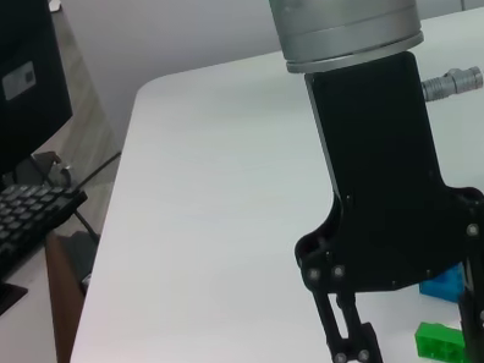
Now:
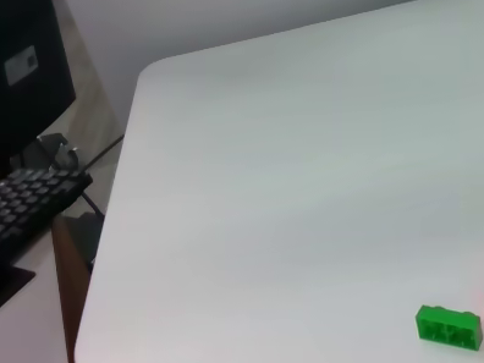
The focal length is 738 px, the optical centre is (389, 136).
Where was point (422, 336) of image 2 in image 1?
[421, 354]
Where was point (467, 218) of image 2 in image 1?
hidden
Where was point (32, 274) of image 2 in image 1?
[24, 290]
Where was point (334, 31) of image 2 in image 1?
hidden
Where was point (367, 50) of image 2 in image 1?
hidden
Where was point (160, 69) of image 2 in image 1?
[158, 86]
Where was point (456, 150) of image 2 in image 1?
[454, 169]
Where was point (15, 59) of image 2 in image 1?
[13, 74]
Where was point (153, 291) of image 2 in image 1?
[149, 307]
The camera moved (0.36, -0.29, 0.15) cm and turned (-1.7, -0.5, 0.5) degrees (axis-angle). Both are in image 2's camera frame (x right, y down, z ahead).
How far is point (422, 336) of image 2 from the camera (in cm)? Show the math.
In image 1: (421, 354)
Lens distortion: small
Corrected for the turn = (421, 354) rotated by (1.7, 0.5, -0.5) degrees = (429, 330)
Shift in x = 429 - 422 = 7 px, too small to triangulate
Estimated depth ≈ 37.9 cm
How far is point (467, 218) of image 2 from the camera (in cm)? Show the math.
In image 1: hidden, so can't triangulate
Estimated depth ≈ 45.4 cm
